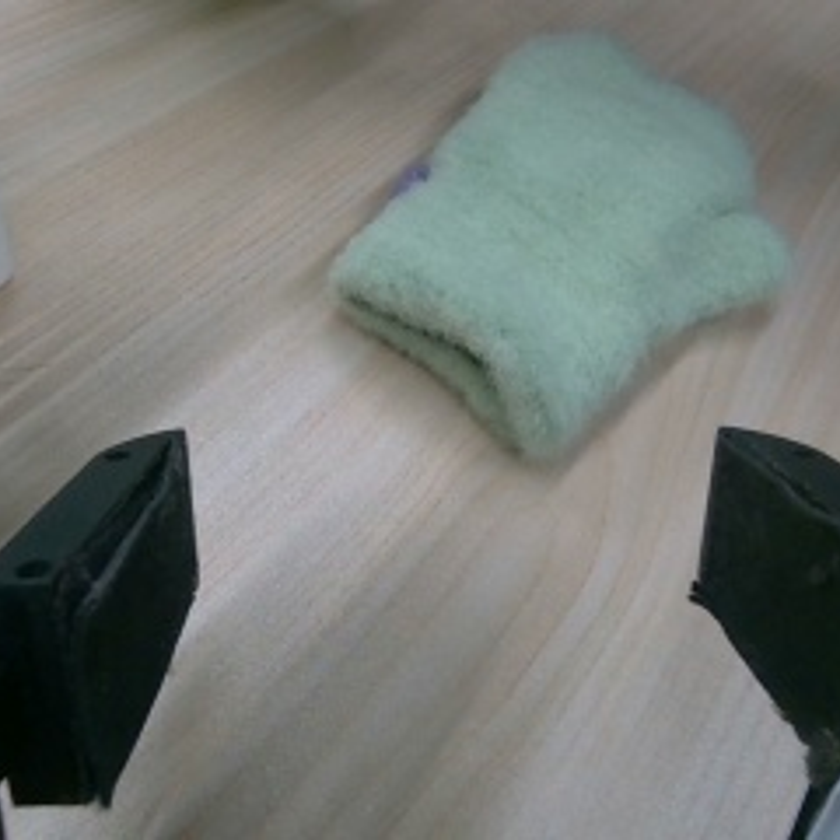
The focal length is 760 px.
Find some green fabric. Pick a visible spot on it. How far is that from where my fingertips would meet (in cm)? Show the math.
Where the fingertips would meet: pixel (456, 470), depth ≈ 11.4 cm
Green fabric: pixel (579, 236), depth ≈ 16.3 cm
Ahead = object depth - fingertip depth = 16.3 - 11.4 = 4.9 cm
Right of the fingertips ≈ 3.0 cm
Down from the fingertips ≈ -4.7 cm
Total distance = √(ahead² + right² + down²) = √(4.9² + 3.0² + (-4.7)²) = 7.4 cm
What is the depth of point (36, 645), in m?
0.064
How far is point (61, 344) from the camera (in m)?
0.145
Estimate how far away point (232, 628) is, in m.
0.124
